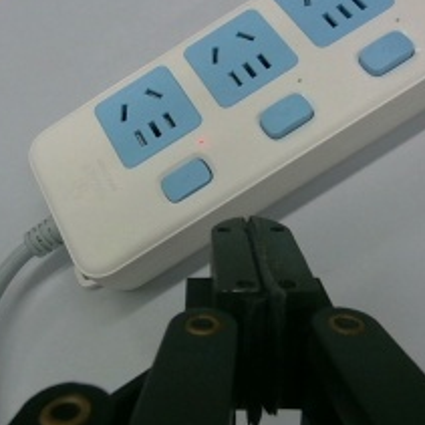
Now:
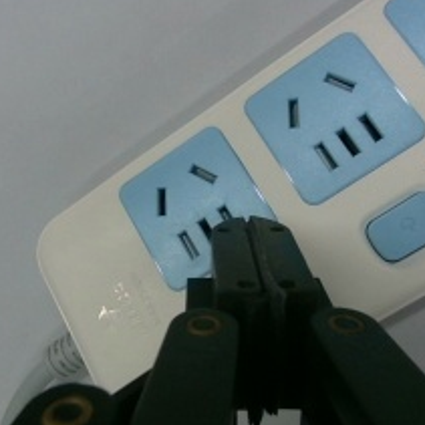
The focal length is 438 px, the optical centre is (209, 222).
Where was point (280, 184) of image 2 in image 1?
[205, 97]
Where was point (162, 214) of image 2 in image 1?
[123, 120]
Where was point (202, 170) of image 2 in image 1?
[153, 92]
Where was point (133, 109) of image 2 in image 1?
[110, 81]
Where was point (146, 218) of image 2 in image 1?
[112, 124]
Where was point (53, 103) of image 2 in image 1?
[50, 79]
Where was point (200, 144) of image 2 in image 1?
[153, 76]
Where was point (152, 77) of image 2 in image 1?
[125, 60]
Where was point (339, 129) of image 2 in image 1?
[244, 63]
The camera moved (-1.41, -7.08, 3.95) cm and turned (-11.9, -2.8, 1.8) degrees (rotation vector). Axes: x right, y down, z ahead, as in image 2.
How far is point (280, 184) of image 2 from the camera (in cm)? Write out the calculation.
In image 1: (205, 97)
Lens distortion: small
Without the rotation = (205, 97) rotated by (11.9, 2.8, -1.8) degrees = (221, -9)
Disparity in y = -9 - 184 = -193 px
Pixels from centre = -9 - 222 = -231 px
Depth = (focal length × move down - pixels from centre × move ahead) / disparity = (438 × (-7.08) - (-231) × 3.95) / (-193) = (-3101.04 - (-912.45)) / (-193) = -2188.59 / (-193) = 11.3 cm
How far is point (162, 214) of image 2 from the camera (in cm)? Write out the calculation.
In image 1: (123, 120)
Lens distortion: small
Without the rotation = (123, 120) rotated by (11.9, 2.8, -1.8) degrees = (135, 22)
Disparity in y = 22 - 214 = -192 px
Pixels from centre = 22 - 222 = -200 px
Depth = (focal length × move down - pixels from centre × move ahead) / disparity = (438 × (-7.08) - (-200) × 3.95) / (-192) = (-3101.04 - (-790)) / (-192) = -2311.04 / (-192) = 12.0 cm
